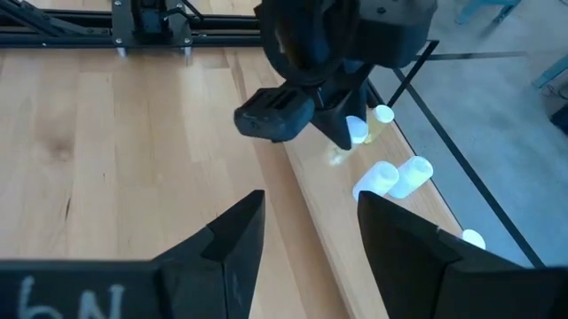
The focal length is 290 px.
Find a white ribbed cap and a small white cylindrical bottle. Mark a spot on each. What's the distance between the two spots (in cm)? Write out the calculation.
White ribbed cap: pixel (358, 127), depth ≈ 28.7 cm
Small white cylindrical bottle: pixel (417, 169), depth ≈ 34.9 cm
Gap across the image ≈ 10.0 cm
Depth gap = 34.9 − 28.7 = 6.2 cm
Total distance = √(gap across the image² + depth gap²) = √(10.0² + 6.2²) = 11.8 cm
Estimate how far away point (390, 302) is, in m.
0.08
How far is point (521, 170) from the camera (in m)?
1.82
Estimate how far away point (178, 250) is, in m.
0.06
